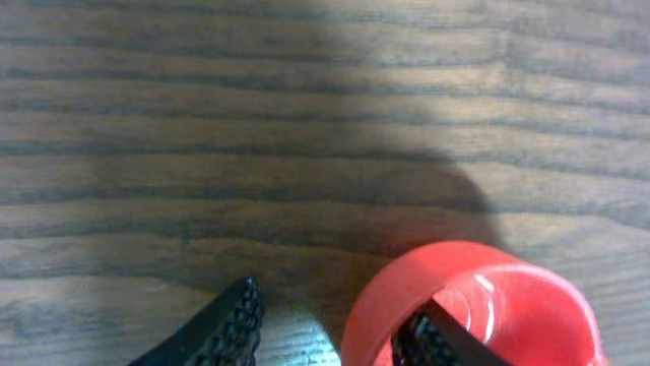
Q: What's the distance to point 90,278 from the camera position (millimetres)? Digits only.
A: 89
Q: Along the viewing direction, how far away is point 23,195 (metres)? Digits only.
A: 0.086
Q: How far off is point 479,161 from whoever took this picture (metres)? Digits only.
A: 0.110
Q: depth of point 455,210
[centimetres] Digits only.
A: 10.9
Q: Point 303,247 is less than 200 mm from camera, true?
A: Yes
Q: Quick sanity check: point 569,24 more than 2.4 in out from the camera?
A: Yes
